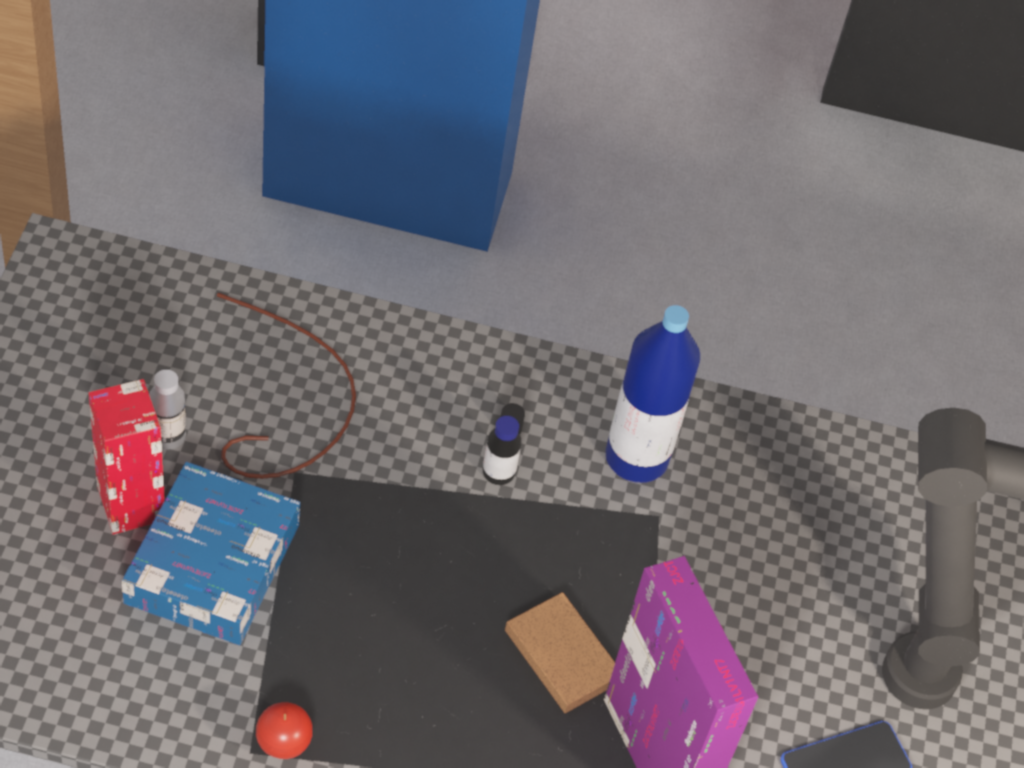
What distance is there between the box at column 678, row 677 and the bottle at column 502, row 451? No need to be exact. Don't use digits.
forty-nine centimetres

What's the depth to the box at column 678, row 677? No need to be exact. Don't use digits.
two hundred thirty-five centimetres

Which one is more in the foreground, the bottle at column 502, row 451 or the point at column 401, row 20?
the bottle at column 502, row 451

I'm wondering how far the point at column 914, row 536 is from the point at column 401, row 20. No need to be exact. Don't use digits.
one hundred forty-one centimetres

Based on this photo, what's the distance between the point at column 131, row 192 and the point at column 732, row 652? No need to be exact. Don't use digits.
two hundred seventeen centimetres

the depth at the point at column 298, row 693? No need to be exact. Don't use digits.
two hundred fifty-eight centimetres

Could you check which is nearer to the camera, the point at column 958, row 761 or the point at column 131, row 192?
the point at column 958, row 761

